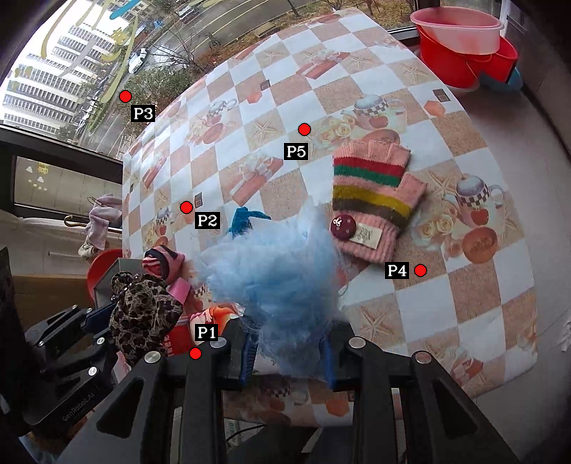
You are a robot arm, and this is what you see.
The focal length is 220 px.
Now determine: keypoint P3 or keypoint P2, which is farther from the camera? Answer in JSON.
{"result": "keypoint P3"}
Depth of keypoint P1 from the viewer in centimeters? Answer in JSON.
{"result_cm": 7.0}
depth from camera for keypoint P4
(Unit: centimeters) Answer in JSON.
{"result_cm": 21.4}
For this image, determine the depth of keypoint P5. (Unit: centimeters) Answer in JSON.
{"result_cm": 28.8}
